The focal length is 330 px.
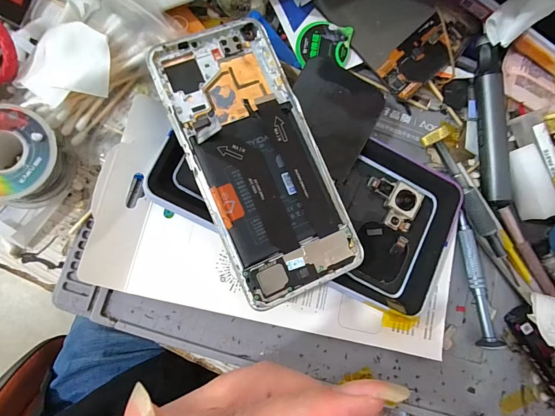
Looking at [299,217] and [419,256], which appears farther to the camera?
[419,256]

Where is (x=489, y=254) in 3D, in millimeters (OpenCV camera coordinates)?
(154, 34, 243)

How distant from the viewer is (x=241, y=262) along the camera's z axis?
0.182 meters

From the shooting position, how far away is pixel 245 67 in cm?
20.2

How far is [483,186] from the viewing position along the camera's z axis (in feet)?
0.810

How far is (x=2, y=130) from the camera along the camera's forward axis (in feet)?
0.568

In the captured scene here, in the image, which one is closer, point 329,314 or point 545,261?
point 329,314

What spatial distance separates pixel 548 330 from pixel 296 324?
173mm

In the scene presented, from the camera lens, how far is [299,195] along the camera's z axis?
19.2cm

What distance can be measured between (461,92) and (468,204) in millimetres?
87

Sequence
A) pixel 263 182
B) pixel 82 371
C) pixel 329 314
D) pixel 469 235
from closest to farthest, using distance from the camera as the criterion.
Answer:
pixel 263 182, pixel 329 314, pixel 469 235, pixel 82 371

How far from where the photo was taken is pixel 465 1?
244 mm

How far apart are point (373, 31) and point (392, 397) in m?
0.232

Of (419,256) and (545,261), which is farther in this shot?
(545,261)

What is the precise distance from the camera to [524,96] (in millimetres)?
252

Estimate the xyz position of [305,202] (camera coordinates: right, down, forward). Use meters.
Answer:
(0.016, -0.003, 0.192)

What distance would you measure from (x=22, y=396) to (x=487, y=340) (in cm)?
53.6

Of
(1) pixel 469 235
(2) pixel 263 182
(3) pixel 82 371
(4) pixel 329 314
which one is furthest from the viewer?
(3) pixel 82 371

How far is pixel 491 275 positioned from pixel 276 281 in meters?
0.169

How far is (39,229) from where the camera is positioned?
0.643 ft

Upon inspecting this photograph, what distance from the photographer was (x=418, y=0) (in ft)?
0.816

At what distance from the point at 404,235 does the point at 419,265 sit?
2.1cm

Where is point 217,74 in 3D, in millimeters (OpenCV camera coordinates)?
(-37, -82, 198)
